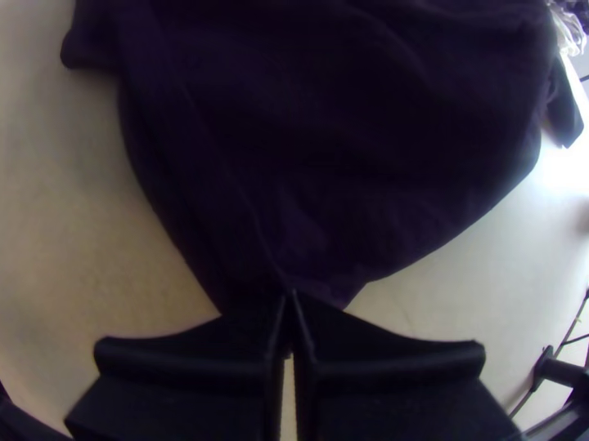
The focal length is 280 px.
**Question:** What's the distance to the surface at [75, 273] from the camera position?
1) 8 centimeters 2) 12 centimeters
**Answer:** 2

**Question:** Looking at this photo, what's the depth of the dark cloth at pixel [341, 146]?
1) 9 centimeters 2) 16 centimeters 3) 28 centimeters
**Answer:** 2

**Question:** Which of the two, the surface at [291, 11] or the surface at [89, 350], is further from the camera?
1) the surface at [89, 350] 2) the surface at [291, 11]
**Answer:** 2

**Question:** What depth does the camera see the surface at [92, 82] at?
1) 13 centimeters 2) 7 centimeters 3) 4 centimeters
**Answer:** 1

